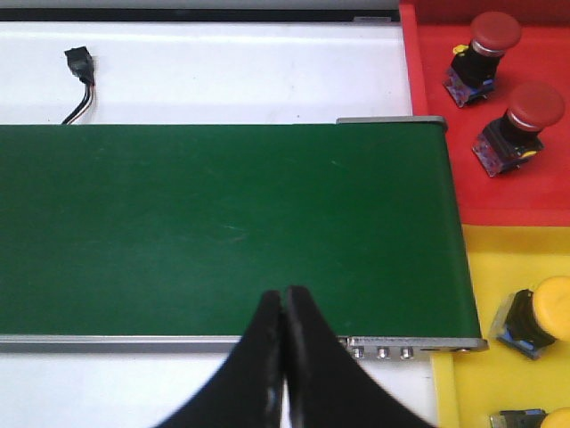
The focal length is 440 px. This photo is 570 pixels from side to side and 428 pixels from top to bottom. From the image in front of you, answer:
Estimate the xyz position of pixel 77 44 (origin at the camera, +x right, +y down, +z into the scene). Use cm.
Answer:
(-20.8, -16.3, 45.2)

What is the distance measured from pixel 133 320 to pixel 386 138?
206mm

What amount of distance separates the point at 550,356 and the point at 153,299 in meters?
0.272

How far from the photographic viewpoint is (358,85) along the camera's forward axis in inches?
16.53

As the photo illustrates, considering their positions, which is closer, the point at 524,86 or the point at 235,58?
the point at 524,86

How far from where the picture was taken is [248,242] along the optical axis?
28.2 centimetres

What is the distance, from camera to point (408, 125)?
0.317m

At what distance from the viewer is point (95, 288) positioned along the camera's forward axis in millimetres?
271

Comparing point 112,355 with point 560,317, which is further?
point 112,355

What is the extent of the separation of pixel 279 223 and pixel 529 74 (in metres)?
0.305

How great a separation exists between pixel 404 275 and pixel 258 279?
90 mm

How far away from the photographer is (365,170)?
0.992 ft

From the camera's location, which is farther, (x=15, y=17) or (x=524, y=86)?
(x=15, y=17)

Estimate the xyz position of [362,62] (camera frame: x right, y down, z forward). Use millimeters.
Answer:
(78, -138, 432)

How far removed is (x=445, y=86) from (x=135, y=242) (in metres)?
0.308

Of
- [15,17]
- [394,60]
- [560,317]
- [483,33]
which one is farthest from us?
[15,17]

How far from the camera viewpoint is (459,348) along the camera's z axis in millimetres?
253

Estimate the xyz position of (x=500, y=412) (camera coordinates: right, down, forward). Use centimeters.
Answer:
(14.0, 13.3, 28.2)

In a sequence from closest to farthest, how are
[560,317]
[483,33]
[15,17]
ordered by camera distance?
[560,317], [483,33], [15,17]

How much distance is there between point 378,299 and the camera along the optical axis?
264 millimetres

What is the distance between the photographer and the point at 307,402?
0.222ft

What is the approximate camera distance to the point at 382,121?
12.52 inches

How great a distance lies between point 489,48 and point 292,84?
17.0cm
